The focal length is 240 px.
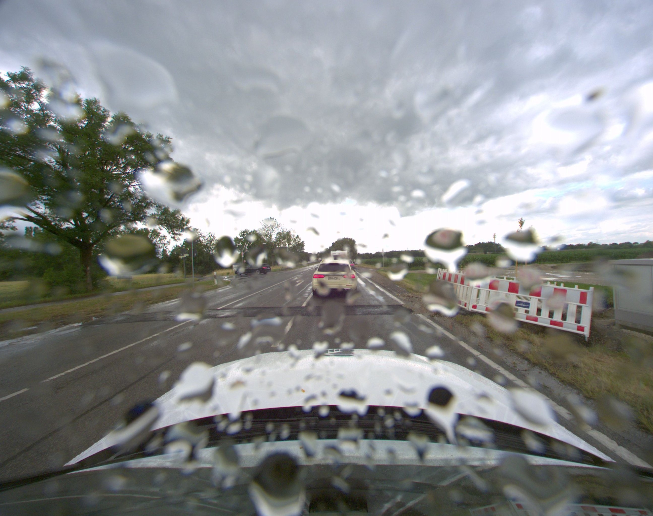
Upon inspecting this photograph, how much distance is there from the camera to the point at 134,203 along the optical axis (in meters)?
19.2

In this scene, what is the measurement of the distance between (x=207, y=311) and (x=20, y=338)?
156 inches

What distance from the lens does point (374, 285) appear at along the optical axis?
1330 centimetres

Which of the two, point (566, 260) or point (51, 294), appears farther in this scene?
point (566, 260)

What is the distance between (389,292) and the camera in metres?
10.7

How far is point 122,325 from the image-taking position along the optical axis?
635cm

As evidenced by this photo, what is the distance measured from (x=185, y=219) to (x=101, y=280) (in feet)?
25.4

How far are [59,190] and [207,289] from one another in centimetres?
936

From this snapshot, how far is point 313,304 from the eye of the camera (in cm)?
871

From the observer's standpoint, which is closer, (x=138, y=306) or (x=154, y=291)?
(x=138, y=306)

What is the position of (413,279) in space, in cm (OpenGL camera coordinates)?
(721, -193, -2135)

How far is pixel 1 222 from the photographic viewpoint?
54.6 feet

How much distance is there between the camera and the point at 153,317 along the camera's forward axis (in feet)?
23.4

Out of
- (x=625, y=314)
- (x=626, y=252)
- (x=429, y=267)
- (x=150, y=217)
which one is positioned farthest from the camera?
(x=626, y=252)

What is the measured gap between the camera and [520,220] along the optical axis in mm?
13290

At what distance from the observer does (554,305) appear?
8.44 m

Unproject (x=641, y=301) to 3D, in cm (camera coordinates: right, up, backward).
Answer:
(915, -130, -719)

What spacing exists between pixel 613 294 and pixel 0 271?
90131mm

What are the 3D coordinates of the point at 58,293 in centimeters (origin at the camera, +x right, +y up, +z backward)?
(-1634, -221, -1467)

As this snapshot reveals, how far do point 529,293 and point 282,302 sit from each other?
7.02m

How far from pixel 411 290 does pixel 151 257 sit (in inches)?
2568

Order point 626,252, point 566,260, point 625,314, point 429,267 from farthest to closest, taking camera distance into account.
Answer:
1. point 626,252
2. point 566,260
3. point 429,267
4. point 625,314

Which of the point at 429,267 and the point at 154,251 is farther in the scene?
the point at 154,251
